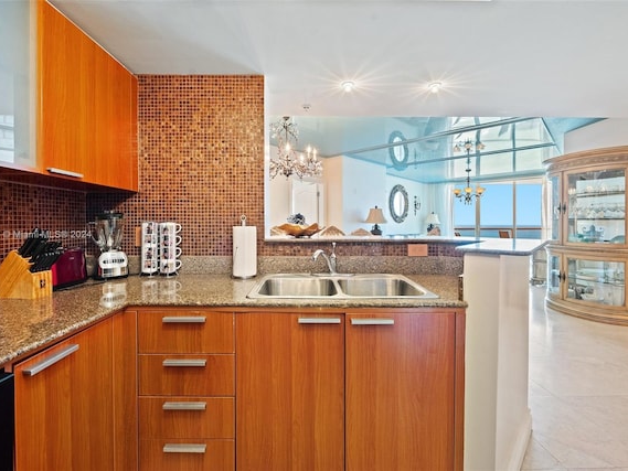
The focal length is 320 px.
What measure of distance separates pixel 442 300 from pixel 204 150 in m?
1.65

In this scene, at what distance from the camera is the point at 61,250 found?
5.18ft

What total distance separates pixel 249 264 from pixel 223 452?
95 centimetres

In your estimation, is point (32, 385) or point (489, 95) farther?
point (489, 95)

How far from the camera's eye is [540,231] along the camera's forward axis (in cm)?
811

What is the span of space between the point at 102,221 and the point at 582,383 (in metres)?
3.59

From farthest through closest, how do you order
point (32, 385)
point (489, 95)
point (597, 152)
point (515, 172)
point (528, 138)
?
1. point (515, 172)
2. point (528, 138)
3. point (597, 152)
4. point (489, 95)
5. point (32, 385)

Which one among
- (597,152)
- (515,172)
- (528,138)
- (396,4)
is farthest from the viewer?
(515,172)

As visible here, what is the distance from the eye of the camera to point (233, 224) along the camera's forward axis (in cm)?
210

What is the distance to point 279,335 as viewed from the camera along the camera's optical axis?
138cm

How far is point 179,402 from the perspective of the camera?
54.2 inches

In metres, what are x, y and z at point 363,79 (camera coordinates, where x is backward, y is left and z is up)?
(-2.22, -0.34, 1.06)

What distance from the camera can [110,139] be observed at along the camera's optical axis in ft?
5.76

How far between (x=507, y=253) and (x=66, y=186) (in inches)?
90.6

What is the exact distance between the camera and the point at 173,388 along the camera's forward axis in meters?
1.38

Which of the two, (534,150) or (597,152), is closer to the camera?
(597,152)

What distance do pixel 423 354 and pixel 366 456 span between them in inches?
19.7

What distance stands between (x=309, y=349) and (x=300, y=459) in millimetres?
477

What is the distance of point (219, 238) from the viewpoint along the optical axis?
6.85ft

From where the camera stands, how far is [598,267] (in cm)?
407

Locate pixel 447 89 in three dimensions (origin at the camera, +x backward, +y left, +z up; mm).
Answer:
(-2396, -973, 1067)

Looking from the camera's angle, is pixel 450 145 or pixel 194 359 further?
pixel 450 145

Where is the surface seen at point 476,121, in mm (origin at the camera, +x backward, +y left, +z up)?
(-5204, -2562, 1803)
